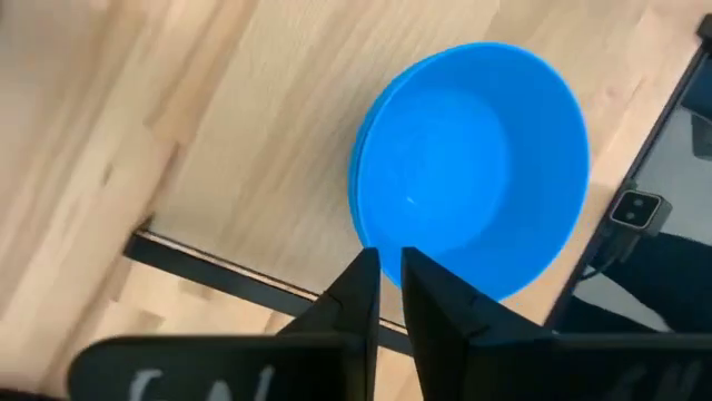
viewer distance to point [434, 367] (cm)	7.5
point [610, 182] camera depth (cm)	45.4
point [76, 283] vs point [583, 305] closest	point [76, 283]
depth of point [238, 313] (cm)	35.1
